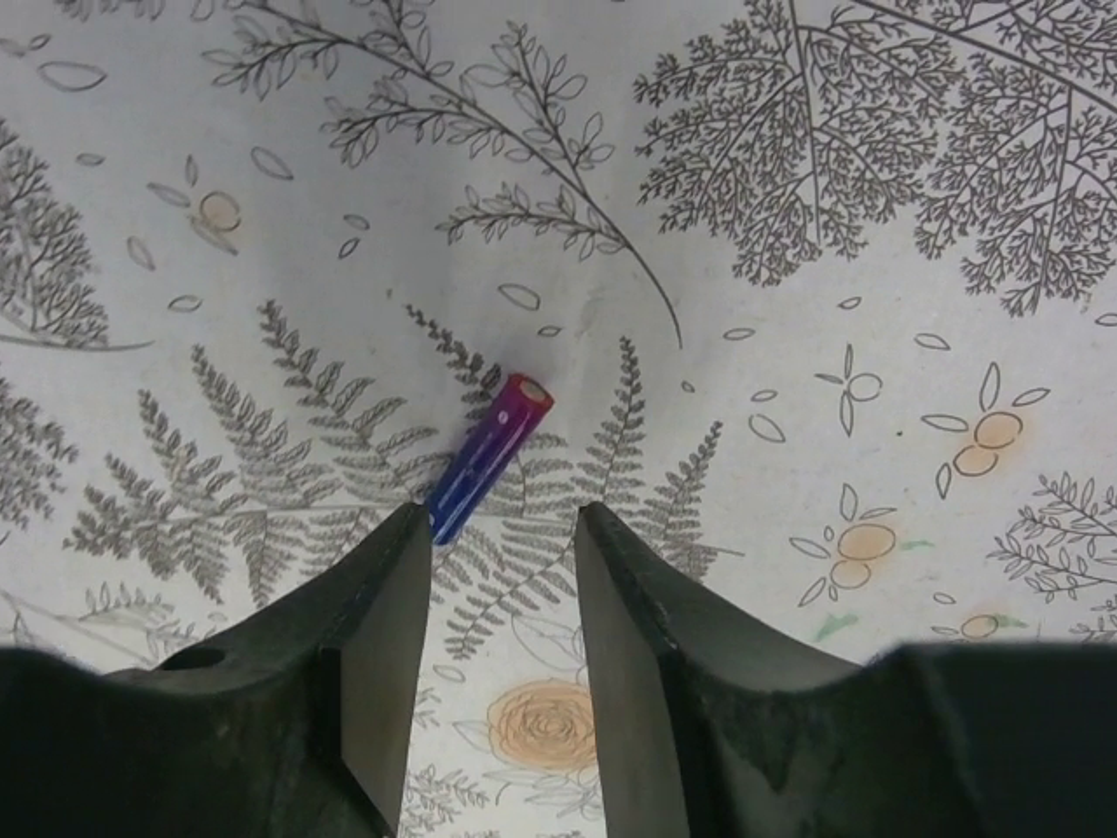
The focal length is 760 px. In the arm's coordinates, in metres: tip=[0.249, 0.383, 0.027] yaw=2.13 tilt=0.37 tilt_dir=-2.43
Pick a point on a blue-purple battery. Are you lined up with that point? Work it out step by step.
Blue-purple battery: at (522, 402)
Where the gripper would land: (507, 475)
Gap right in the picture ~ 0.003 m
Gap up in the picture ~ 0.018 m
Picture right, in the arm's axes = (cos(yaw), sin(yaw)) = (cos(2.13), sin(2.13)) = (-0.531, 0.848)
Picture up, in the arm's axes = (-sin(yaw), cos(yaw)) = (-0.848, -0.531)
Move = gap right * picture right + gap up * picture up = 0.003 * (-0.531, 0.848) + 0.018 * (-0.848, -0.531) = (-0.017, -0.007) m
New position = tip + move = (0.249, 0.383) + (-0.017, -0.007) = (0.232, 0.376) m
Distance to move = sqrt((-0.017)**2 + (-0.007)**2) = 0.018 m
Lined up (within 0.02 m)? 0.018 < 0.02, so yes
